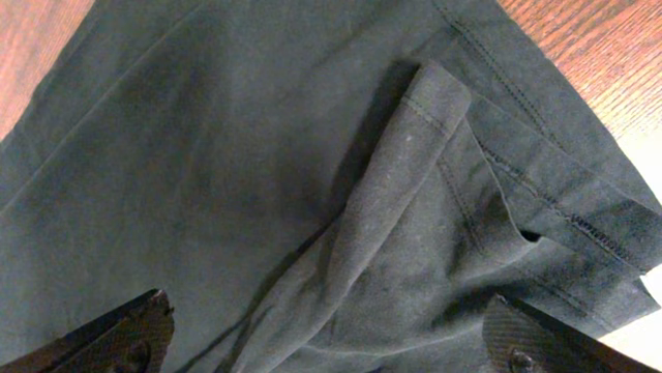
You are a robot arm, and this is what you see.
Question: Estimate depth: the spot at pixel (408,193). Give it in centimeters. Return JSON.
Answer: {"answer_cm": 19.2}

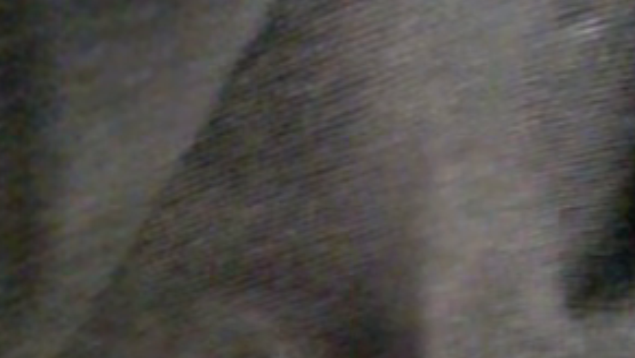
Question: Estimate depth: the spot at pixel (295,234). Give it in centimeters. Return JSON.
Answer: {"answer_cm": 7.8}

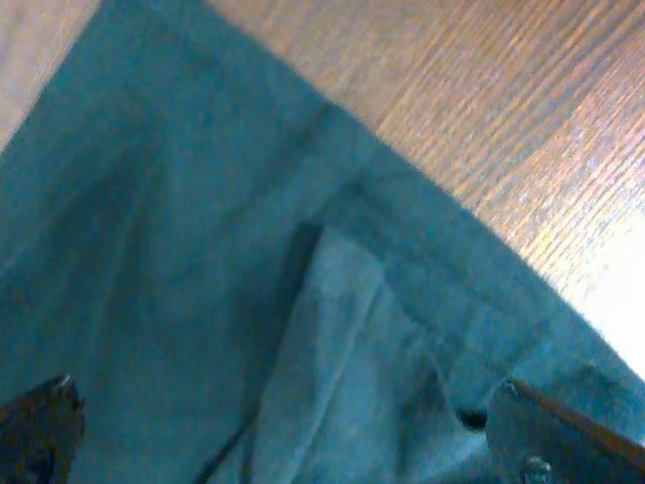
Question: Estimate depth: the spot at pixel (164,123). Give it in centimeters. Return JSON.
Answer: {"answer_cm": 24.7}

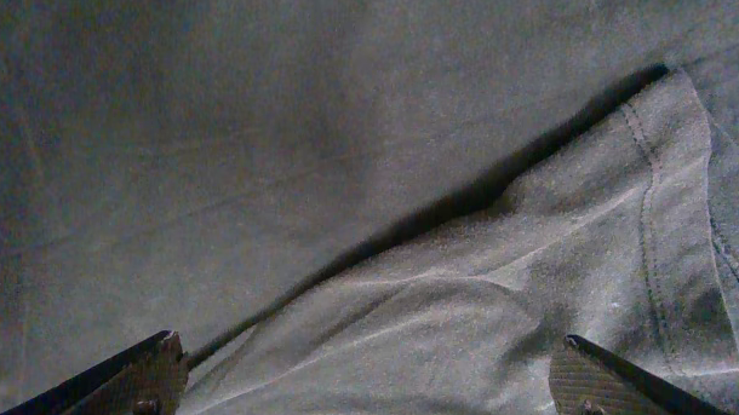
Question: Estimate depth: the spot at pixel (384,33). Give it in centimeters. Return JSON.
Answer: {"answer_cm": 17.2}

